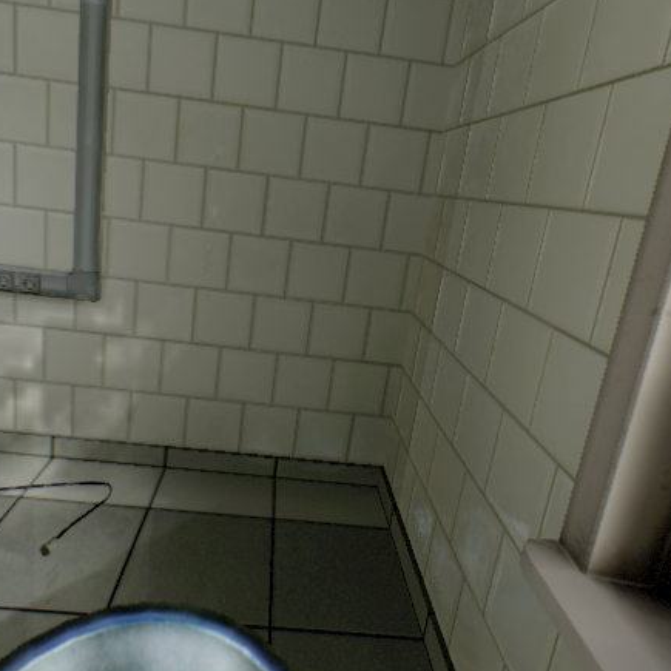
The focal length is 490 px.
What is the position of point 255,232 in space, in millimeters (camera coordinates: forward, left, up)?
(1994, 337, 435)

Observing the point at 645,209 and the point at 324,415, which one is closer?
the point at 645,209

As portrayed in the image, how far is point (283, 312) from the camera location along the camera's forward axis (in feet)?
6.94

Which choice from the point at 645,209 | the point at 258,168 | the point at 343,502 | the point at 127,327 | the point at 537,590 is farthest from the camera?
the point at 343,502

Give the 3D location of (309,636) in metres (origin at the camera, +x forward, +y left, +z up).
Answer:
(1.60, 0.09, -0.91)

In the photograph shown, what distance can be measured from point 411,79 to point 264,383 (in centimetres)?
140

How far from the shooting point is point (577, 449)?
39.6 inches

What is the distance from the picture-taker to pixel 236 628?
63cm

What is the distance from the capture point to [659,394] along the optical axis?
32.9 inches

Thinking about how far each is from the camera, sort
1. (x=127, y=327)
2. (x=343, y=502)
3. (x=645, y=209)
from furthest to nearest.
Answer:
1. (x=343, y=502)
2. (x=127, y=327)
3. (x=645, y=209)

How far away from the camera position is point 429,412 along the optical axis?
1.84 meters

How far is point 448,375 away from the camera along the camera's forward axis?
169 cm

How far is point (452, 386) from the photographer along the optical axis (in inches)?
64.7

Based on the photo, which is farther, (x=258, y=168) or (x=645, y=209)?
(x=258, y=168)

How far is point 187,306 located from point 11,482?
1008 millimetres

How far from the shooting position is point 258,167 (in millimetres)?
1917

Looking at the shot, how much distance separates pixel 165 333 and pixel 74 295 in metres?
0.40

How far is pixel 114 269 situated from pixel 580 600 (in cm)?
186

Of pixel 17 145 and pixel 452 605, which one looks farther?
pixel 17 145

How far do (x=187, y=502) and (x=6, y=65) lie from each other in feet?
6.09

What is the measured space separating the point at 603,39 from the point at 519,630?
1.26 m

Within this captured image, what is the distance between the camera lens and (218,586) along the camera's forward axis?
170 cm

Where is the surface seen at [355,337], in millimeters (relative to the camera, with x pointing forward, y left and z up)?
(2184, -80, 3)
